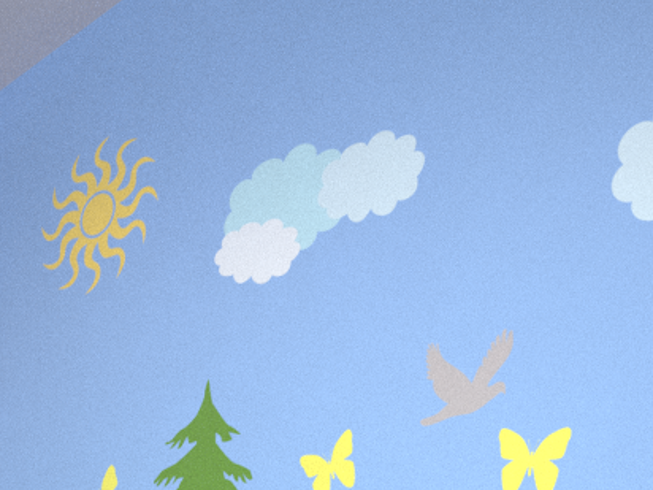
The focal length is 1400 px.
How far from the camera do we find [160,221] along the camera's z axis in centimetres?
241

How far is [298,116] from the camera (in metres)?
2.26

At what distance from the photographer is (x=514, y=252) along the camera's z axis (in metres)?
1.88

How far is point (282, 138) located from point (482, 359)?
585 millimetres

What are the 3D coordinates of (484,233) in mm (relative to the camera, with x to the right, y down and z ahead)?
(215, -15, 1922)

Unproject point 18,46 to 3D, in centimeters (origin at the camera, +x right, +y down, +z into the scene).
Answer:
(-58, -37, 277)

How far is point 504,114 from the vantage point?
196cm

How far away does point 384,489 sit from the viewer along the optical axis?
6.23ft

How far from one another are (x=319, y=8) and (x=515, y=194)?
564 mm

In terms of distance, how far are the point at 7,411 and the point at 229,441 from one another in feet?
1.93

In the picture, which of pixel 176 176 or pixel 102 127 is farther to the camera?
pixel 102 127

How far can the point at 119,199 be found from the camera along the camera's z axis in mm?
2511

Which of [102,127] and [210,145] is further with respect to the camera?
[102,127]

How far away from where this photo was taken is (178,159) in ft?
7.97

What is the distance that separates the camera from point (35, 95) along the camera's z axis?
279cm

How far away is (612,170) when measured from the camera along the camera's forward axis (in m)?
1.81

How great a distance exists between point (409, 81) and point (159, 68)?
60cm

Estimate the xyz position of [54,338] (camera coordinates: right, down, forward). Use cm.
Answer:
(-48, 17, 252)

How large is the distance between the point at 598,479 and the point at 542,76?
0.58 m

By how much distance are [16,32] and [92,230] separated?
45cm
